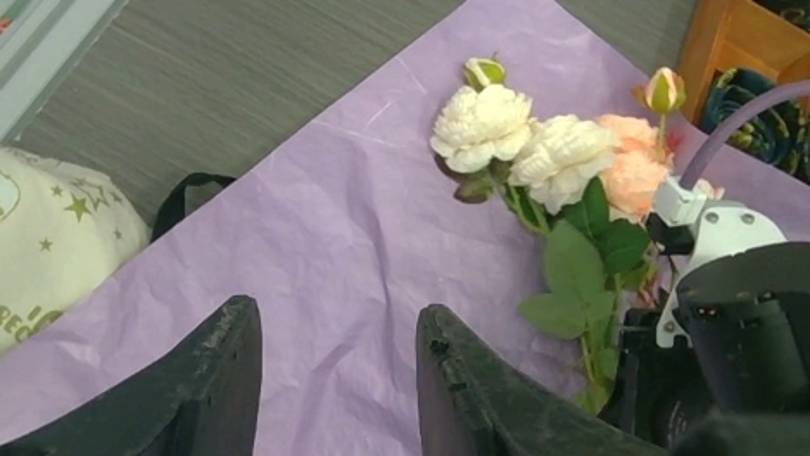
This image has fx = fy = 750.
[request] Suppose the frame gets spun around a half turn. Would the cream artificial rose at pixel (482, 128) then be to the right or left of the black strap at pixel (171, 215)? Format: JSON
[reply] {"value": "left"}
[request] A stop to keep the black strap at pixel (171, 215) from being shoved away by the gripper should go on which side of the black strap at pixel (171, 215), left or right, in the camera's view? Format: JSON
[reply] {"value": "left"}
